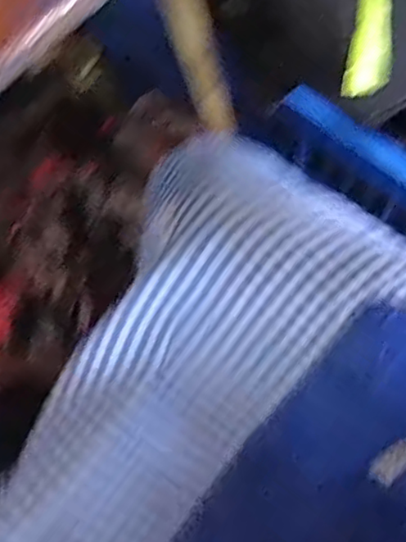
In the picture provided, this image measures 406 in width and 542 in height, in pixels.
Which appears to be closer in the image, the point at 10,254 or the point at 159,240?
the point at 159,240

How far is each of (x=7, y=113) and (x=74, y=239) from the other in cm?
22.5

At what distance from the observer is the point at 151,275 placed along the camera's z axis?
0.406 metres

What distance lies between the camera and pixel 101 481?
41.4 cm

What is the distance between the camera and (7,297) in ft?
3.384

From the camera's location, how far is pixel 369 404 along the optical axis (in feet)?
1.266

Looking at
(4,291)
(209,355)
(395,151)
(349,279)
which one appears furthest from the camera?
(4,291)

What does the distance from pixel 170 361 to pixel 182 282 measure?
5.2 centimetres

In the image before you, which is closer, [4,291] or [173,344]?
[173,344]

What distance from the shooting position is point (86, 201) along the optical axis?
1.077 m

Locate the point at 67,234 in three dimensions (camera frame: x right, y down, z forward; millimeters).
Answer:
(-220, -63, 1072)

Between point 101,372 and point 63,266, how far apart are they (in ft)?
2.233

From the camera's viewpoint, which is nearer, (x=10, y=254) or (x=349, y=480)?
(x=349, y=480)

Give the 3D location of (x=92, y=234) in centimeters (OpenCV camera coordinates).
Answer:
(-18.1, -6.3, 108.5)

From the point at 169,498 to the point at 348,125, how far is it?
33.6 centimetres

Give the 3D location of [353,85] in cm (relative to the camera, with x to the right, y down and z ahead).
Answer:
(11.8, -14.6, 47.9)

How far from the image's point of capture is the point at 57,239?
106.5 cm

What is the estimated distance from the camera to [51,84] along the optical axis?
101.4cm

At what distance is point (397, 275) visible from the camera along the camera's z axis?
37.3 cm

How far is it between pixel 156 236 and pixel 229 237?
0.058 metres

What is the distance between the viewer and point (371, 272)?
14.77 inches

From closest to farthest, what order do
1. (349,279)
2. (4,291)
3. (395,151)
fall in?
(349,279) → (395,151) → (4,291)
